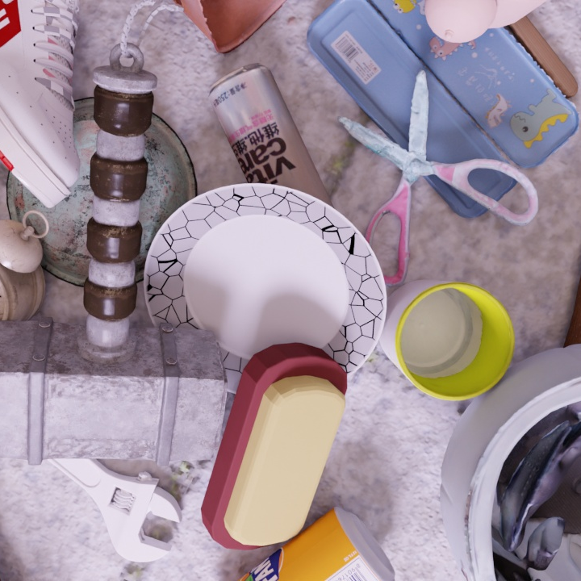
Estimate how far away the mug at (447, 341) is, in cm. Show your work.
Opposite edges: (379, 340), (514, 340)
Actual size across the line of sight ~ 10.2 cm
Apparent size = 514 - 379 = 135 px
Focal length ~ 740 px
Depth = focal length * actual size / apparent size = 740 * 10.2 / 135 = 55.9 cm
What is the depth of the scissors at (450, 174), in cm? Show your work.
Opposite edges: (340, 118), (537, 212)
Actual size across the line of sight ~ 17.1 cm
Apparent size = sqrt((537 - 340)**2 + (212 - 118)**2) = 218 px
Depth = focal length * actual size / apparent size = 740 * 17.1 / 218 = 58.0 cm
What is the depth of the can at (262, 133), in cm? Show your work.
Opposite edges: (261, 64), (326, 203)
Actual size across the line of sight ~ 12.0 cm
Apparent size = sqrt((326 - 261)**2 + (203 - 64)**2) = 153 px
Depth = focal length * actual size / apparent size = 740 * 12.0 / 153 = 58.0 cm
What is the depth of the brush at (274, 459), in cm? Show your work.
Opposite edges: (306, 344), (239, 549)
Actual size across the line of sight ~ 16.6 cm
Apparent size = sqrt((306 - 239)**2 + (549 - 344)**2) = 216 px
Depth = focal length * actual size / apparent size = 740 * 16.6 / 216 = 56.9 cm
